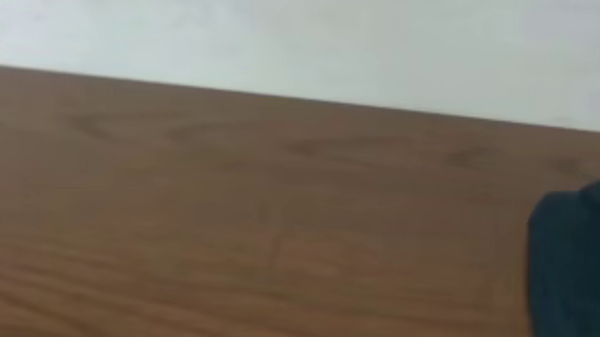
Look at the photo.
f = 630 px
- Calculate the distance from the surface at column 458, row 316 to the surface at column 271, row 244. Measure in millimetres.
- They're about 130 mm apart.
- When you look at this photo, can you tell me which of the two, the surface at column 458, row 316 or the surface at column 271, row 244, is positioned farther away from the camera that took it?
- The surface at column 271, row 244 is the more distant one.
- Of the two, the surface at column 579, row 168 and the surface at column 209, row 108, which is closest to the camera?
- It looks like the surface at column 579, row 168 is nearer.
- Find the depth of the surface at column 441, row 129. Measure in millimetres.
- It's roughly 570 mm from the lens.
